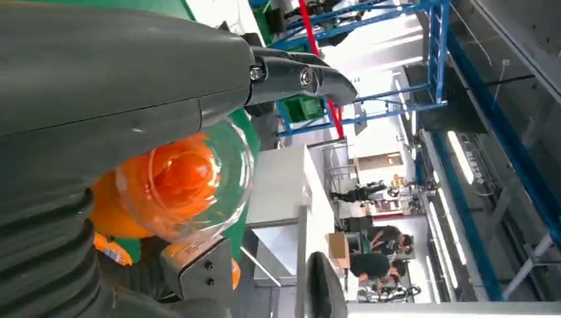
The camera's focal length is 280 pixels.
camera to the spot at pixel column 287, row 44 distance pls
A rough figure will do.
=> approximately 309 cm
